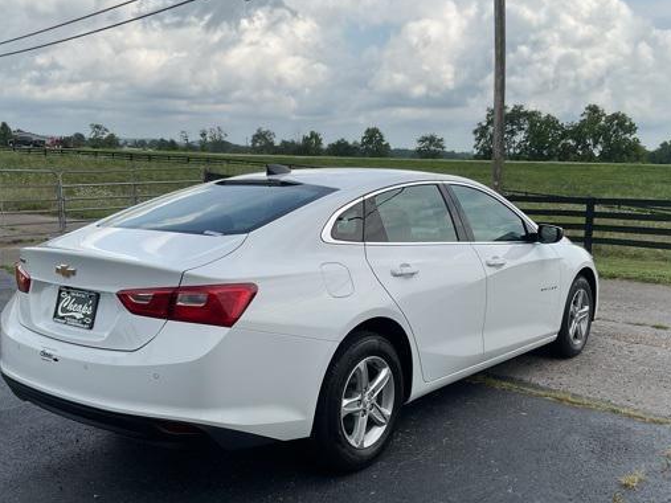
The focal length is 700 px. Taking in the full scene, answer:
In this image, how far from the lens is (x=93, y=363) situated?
10.4 feet

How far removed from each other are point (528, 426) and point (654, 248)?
1089 centimetres

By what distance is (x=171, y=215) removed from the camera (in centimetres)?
406

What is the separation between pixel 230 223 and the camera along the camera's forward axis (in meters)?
3.70

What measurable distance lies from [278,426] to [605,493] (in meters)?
1.68

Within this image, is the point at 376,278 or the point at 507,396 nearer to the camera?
the point at 376,278

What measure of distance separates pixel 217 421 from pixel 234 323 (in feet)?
1.41

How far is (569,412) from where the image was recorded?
4.61 metres

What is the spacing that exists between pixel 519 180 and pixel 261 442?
41468 mm

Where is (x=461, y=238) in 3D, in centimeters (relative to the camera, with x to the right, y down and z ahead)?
(82, -8, 459)

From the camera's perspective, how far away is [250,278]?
3190 millimetres

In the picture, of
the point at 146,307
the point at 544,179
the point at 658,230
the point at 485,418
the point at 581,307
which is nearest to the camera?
the point at 146,307

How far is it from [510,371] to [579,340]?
829 mm

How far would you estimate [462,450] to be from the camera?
4.01 meters

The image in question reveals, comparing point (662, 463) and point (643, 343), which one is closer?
point (662, 463)

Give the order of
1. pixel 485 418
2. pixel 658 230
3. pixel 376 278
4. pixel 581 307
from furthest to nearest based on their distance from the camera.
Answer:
1. pixel 658 230
2. pixel 581 307
3. pixel 485 418
4. pixel 376 278

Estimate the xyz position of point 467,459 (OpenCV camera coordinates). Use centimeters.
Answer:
(74, 116, 388)

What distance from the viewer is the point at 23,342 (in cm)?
355

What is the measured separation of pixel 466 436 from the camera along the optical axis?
4220 mm

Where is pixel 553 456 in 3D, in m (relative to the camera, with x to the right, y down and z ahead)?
(1.23, 1.15, 3.91)

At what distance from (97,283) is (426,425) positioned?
2242mm

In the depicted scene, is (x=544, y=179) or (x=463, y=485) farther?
(x=544, y=179)

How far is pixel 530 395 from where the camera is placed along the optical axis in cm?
495
